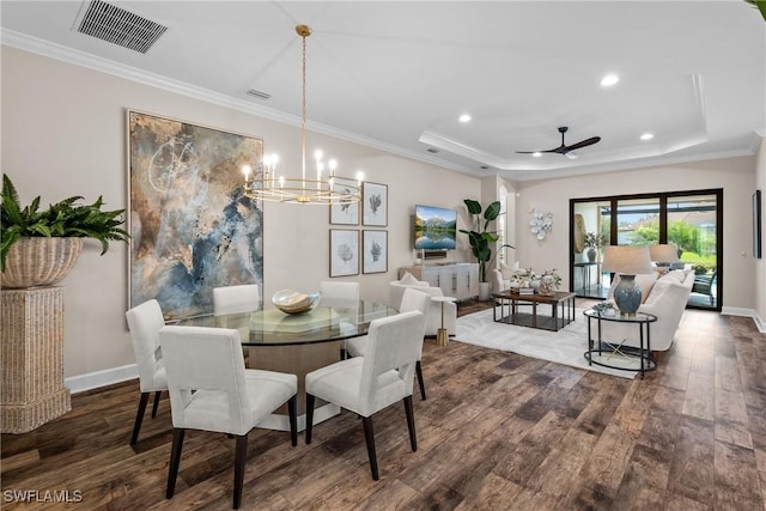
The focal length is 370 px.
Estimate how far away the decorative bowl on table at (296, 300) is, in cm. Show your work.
Edges: (272, 297), (318, 302)
Physical size ≈ 35.0 cm
Size in pixels = sqrt((318 - 272)^2 + (302 - 297)^2) = 46 px
Distance = focal length * physical size / size in pixels = 370 * 35.0 / 46 = 281.5 cm
